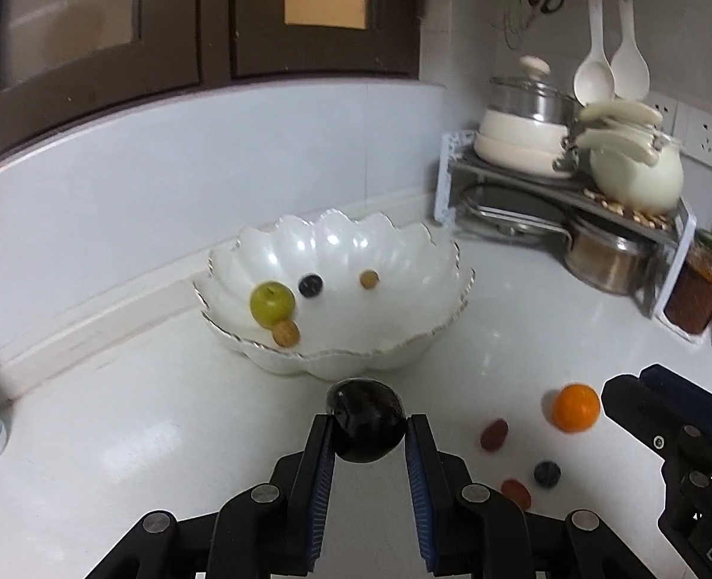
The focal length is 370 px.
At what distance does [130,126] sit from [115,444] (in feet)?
1.041

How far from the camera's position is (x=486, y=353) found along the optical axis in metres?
0.360

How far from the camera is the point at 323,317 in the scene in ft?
1.317

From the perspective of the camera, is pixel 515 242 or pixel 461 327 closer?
pixel 461 327

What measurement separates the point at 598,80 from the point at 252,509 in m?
0.645

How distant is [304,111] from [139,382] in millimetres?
379

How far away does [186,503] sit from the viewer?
0.219 m

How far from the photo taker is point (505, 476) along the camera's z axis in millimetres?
239

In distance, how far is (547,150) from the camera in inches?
17.99

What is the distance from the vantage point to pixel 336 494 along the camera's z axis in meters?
0.234

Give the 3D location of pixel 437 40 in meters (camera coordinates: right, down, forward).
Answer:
(0.140, -0.461, 0.543)

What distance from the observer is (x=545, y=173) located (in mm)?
471

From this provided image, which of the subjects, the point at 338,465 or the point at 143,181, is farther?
the point at 143,181

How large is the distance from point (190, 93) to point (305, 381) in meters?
0.379

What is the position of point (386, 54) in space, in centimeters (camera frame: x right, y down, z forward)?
(4.9, -41.4, 54.3)

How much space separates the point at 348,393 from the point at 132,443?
0.265 meters

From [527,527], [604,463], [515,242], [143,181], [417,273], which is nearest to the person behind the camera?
[527,527]

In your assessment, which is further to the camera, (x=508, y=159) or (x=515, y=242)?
(x=515, y=242)

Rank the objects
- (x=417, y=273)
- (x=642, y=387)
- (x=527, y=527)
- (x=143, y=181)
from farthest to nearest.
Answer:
(x=417, y=273) → (x=143, y=181) → (x=642, y=387) → (x=527, y=527)

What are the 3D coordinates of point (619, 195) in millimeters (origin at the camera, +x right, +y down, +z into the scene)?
(377, -149, 419)

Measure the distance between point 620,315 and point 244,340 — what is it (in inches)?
19.01

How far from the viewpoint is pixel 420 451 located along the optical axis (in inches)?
3.70

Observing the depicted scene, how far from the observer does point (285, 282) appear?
0.454 m
